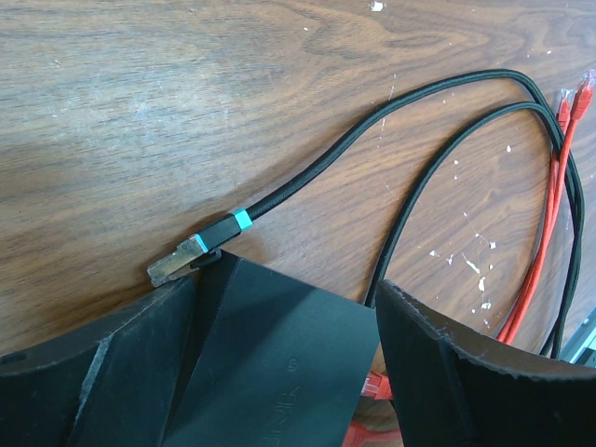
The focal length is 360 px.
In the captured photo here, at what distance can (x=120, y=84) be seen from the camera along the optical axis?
12.7cm

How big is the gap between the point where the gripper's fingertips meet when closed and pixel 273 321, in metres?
0.016

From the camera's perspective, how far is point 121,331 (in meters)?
0.089

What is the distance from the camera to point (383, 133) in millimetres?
211

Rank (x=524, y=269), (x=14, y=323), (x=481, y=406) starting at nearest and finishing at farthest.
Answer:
(x=481, y=406)
(x=14, y=323)
(x=524, y=269)

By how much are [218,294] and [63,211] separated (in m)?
0.060

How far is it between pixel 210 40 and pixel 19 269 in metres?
0.108

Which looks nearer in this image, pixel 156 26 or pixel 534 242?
pixel 156 26

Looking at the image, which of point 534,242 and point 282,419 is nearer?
point 282,419

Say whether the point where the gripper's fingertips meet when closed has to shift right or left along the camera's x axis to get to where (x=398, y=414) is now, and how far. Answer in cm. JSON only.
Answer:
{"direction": "right", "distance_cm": 3.8}

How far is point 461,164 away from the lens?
0.265 metres

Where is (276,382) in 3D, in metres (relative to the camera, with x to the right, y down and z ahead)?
(-0.012, 0.067, 0.155)

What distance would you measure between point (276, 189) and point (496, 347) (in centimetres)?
11.6

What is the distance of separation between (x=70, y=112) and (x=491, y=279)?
324 mm

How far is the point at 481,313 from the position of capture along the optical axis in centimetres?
31.6

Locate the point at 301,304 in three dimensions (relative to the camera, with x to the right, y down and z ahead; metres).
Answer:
(-0.001, 0.033, 0.157)

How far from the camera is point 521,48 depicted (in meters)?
0.298

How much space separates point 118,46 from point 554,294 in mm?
486

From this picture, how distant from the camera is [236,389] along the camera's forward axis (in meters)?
0.143

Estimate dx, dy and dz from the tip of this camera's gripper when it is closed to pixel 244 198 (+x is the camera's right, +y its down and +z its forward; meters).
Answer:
(-0.018, -0.037, 0.014)

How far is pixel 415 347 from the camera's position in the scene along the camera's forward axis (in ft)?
0.318

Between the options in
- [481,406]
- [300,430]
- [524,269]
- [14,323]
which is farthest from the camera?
[524,269]

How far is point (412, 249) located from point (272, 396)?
0.443 ft

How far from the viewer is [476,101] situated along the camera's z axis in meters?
0.266

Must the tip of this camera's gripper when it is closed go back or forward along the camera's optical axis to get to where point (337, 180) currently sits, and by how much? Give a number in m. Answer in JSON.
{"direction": "forward", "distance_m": 0.046}

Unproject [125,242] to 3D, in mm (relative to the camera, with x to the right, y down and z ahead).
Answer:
(-67, 6, 135)

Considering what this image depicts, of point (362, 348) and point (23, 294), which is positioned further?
point (362, 348)
